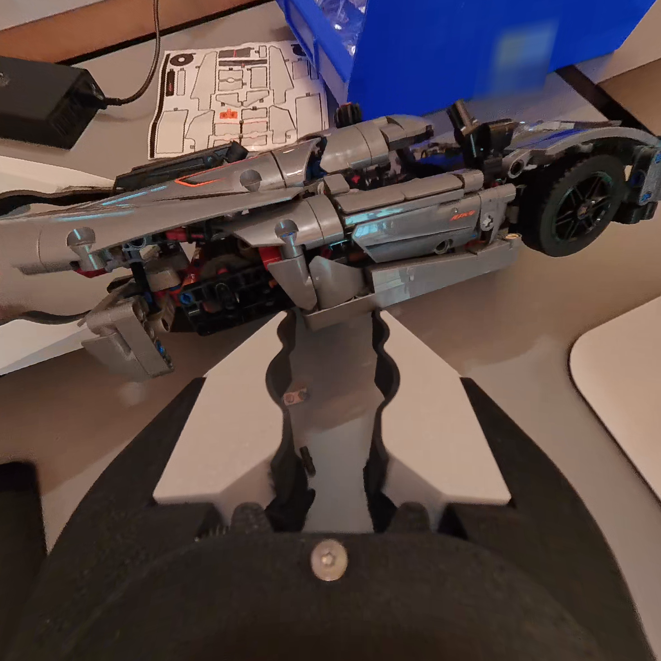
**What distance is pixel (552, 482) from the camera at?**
Approximately 0.064 m

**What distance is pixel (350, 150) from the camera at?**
Approximately 0.131 m

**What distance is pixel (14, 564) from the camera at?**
Approximately 0.162 m

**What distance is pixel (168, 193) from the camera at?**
Approximately 0.115 m

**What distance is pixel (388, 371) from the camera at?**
Approximately 0.102 m

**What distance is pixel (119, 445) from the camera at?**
Approximately 0.196 m

